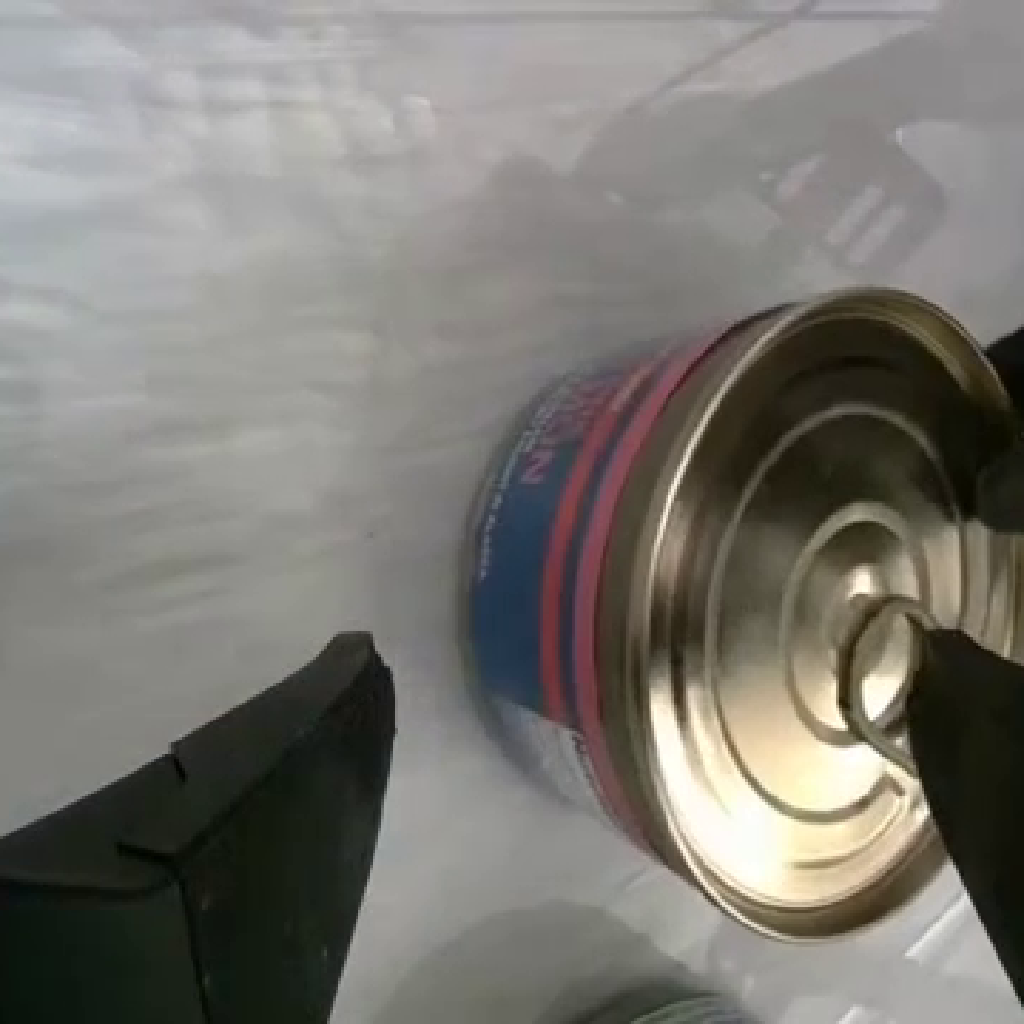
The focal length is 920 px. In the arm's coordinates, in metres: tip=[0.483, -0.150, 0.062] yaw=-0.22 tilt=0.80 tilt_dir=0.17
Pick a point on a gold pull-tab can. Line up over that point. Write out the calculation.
Gold pull-tab can: pixel (755, 612)
Where the gripper would land: (642, 680)
Error right in the picture ~ 0.017 m
Error up in the picture ~ 0.007 m
Picture right, in the arm's axes = (cos(yaw), sin(yaw)) = (cos(-0.22), sin(-0.22)) = (0.976, -0.218)
Picture up, in the arm's axes = (-sin(yaw), cos(yaw)) = (0.218, 0.976)
Move = error right * picture right + error up * picture up = 0.017 * (0.976, -0.218) + 0.007 * (0.218, 0.976) = (0.018, 0.003) m
Goal = tip + move = (0.483, -0.150) + (0.018, 0.003) = (0.501, -0.147) m
Length of the move = sqrt(0.018**2 + 0.003**2) = 0.018 m
Lined up already (within 0.02 m)? 0.018 < 0.02, so yes
